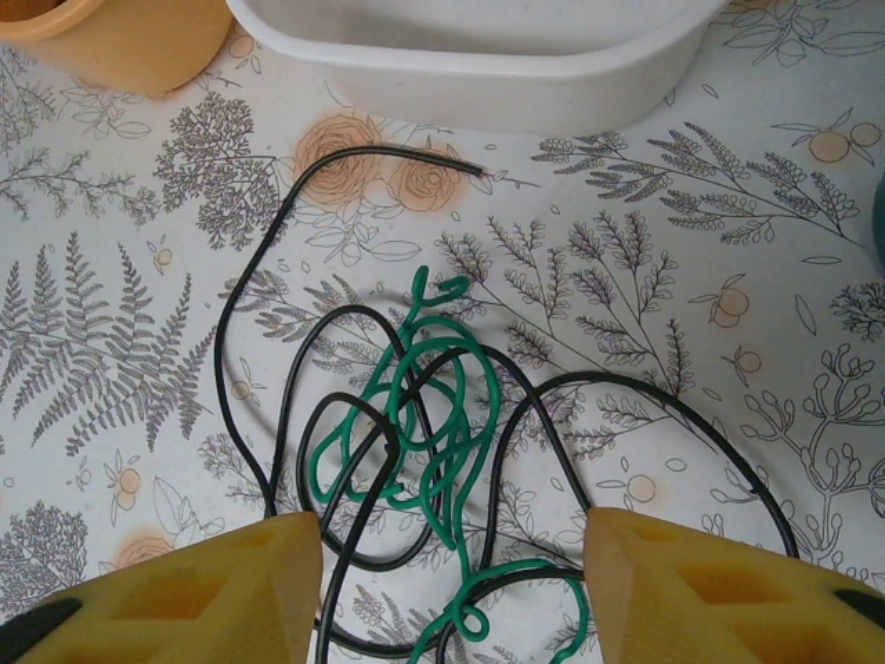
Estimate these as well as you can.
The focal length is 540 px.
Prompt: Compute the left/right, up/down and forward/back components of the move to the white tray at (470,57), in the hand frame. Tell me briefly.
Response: Looks like 0.006m right, 0.077m up and 0.091m forward.

